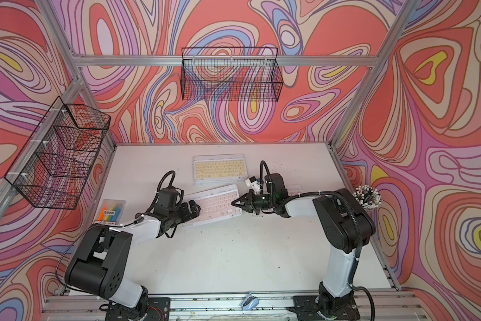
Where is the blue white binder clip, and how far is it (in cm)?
(250, 302), 74.9 cm
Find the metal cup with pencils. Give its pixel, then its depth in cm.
(368, 196), 84.4 cm
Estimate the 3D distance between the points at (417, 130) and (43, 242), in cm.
127.9
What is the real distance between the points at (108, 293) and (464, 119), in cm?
95.2
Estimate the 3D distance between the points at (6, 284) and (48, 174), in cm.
31.7
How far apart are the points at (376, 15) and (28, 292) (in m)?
1.453
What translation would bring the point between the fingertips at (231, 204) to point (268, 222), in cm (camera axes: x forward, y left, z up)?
1.3, -15.3, -7.6
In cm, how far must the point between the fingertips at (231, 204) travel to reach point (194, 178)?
22.9
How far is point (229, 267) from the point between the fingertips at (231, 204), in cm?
23.3
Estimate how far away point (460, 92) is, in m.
0.618
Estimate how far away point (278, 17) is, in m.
0.822
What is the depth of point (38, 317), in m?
0.740
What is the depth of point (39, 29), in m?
0.756
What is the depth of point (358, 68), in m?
0.952
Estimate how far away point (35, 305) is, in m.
0.721
